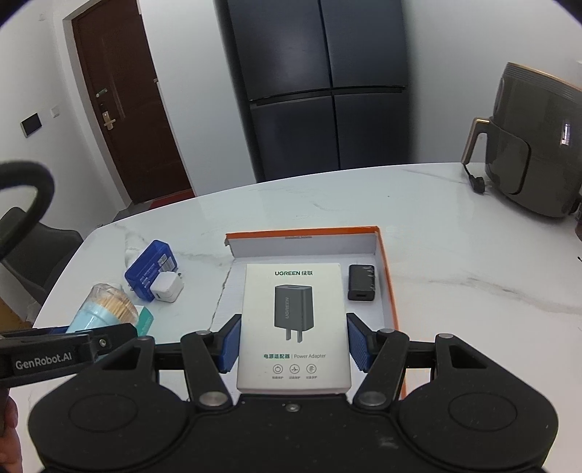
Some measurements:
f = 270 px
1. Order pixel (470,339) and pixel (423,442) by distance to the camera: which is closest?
pixel (423,442)
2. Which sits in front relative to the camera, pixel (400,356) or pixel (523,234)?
pixel (400,356)
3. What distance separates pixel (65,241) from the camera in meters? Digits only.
1.086
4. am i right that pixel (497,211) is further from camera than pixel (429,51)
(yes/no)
No
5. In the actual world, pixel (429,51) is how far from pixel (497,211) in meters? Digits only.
0.945
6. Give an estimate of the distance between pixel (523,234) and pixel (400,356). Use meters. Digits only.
0.502
